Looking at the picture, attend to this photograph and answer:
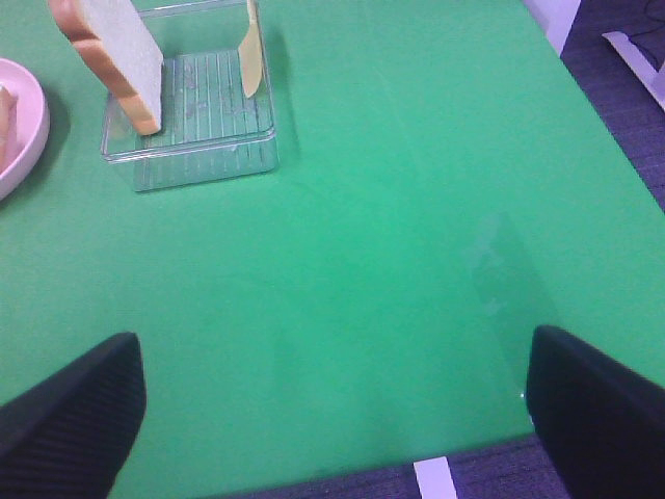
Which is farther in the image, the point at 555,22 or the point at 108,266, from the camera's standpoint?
the point at 555,22

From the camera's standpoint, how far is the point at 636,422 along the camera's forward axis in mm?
84

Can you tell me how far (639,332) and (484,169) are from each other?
160 mm

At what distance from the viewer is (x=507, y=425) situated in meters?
0.31

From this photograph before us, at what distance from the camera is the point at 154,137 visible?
1.509ft

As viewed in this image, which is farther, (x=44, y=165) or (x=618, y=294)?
(x=44, y=165)

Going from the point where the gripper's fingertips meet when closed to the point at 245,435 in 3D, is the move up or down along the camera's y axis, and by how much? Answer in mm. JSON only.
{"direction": "down", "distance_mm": 90}

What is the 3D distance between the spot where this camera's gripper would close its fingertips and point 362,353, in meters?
0.22

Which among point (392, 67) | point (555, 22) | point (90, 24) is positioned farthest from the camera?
point (555, 22)

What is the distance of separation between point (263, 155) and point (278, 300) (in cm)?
12.5

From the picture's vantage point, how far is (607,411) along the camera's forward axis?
92 millimetres

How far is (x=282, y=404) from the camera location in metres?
0.32

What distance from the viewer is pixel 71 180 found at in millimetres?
438

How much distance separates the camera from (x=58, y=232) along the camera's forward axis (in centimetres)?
40.7

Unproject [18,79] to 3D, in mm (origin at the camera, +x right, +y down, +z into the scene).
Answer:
(-285, -138, 476)

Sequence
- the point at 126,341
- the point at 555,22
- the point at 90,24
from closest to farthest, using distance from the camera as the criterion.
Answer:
the point at 126,341, the point at 90,24, the point at 555,22

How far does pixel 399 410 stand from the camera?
0.32m

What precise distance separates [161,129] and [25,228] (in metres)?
0.14

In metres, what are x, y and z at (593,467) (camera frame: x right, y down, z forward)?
(0.048, 0.043, 0.097)

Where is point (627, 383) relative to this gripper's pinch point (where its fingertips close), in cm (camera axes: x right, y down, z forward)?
(5.1, -0.5, -2.9)

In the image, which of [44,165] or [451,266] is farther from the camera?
[44,165]

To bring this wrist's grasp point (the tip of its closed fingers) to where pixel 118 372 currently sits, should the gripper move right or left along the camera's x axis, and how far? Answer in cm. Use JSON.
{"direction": "left", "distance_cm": 4.3}

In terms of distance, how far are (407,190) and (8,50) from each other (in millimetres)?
447

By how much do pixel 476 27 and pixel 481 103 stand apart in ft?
0.37

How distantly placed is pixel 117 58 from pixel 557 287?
0.36m

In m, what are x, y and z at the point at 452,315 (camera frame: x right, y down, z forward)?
(0.081, 0.056, 0.350)

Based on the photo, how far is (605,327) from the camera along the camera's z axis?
0.34 metres
